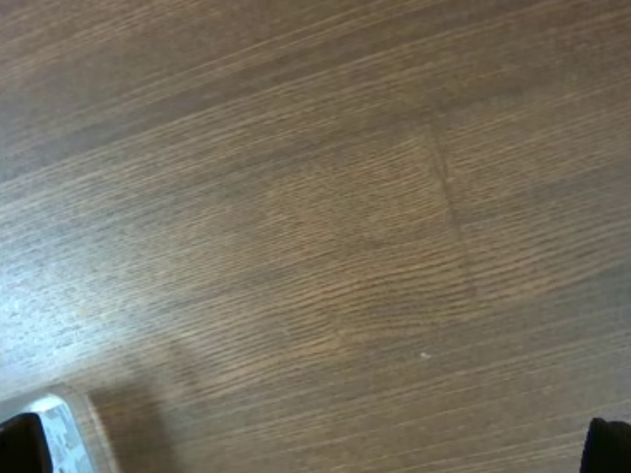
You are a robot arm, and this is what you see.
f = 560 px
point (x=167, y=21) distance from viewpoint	31.7 centimetres
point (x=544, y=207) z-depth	28.6 centimetres
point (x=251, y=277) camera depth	30.5 centimetres
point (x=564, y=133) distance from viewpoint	28.6 centimetres
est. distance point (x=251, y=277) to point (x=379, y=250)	7.1 centimetres
